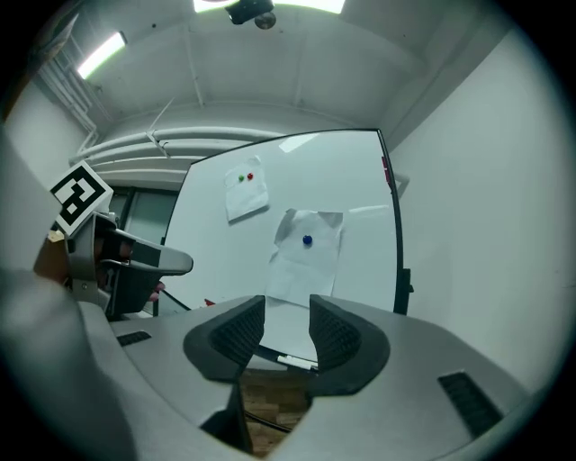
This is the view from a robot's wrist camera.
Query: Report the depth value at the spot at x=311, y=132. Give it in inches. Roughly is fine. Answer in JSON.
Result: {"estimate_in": 22}
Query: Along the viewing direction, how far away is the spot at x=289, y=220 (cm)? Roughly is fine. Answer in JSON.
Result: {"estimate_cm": 46}
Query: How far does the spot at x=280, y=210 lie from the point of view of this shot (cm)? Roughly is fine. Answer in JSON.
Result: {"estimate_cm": 49}
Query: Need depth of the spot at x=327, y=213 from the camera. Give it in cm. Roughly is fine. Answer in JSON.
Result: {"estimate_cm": 43}
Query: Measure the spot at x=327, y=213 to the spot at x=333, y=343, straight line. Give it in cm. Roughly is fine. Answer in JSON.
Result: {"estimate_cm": 39}
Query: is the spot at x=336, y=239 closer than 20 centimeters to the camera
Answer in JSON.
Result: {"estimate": false}
